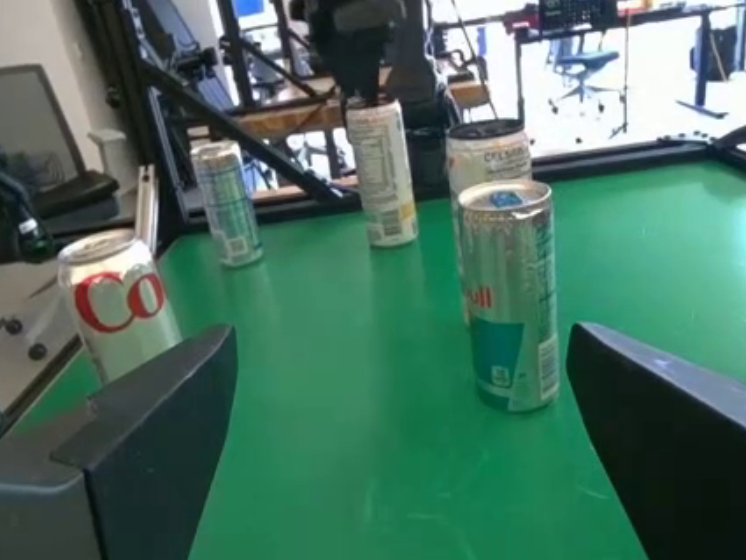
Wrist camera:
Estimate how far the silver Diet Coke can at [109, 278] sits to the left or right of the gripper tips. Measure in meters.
That's 0.177 m left.
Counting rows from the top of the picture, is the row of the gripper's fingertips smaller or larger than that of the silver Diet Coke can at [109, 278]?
The row number is larger for the gripper's fingertips.
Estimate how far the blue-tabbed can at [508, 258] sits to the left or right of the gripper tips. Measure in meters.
That's 0.071 m right.
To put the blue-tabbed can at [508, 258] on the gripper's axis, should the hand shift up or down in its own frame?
You'd move down.
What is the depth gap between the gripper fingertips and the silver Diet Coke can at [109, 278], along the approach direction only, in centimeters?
Roughly 25.0 cm.
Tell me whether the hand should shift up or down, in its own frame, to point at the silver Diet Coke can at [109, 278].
Shift down.
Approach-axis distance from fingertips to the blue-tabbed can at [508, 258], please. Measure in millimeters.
Approximately 205 mm.
